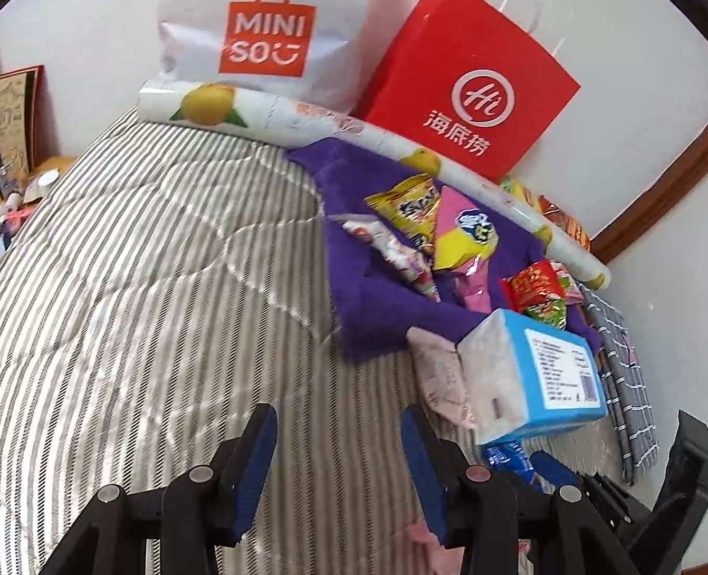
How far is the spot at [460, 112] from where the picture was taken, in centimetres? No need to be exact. 36 cm or so.
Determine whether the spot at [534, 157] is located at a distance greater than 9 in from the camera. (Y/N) Y
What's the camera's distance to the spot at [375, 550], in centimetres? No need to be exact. Maybe 13 cm.
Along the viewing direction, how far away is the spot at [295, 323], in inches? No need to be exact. It's 8 in away.
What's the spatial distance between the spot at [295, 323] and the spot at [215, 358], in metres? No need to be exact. They're about 0.06 m apart.
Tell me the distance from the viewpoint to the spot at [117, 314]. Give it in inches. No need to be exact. Its depth is about 6 in.
